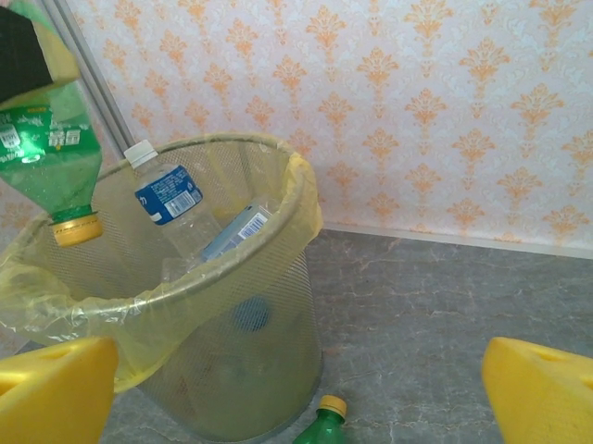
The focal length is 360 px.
Trading the positions of the green bottle at (324, 430) and the yellow cap at (75, 231), which of them, the green bottle at (324, 430) or the yellow cap at (75, 231), moves to the right?
A: the green bottle
B: the yellow cap
B
Would shifting the yellow cap at (75, 231) to the left, in the camera's view, reduce its clearance from the green bottle at (324, 430)?
A: yes
B: no
B
Relative to the yellow cap at (75, 231), does the green bottle at (324, 430) belong to the foreground or the background of the shot?
A: the foreground
B: the background
B
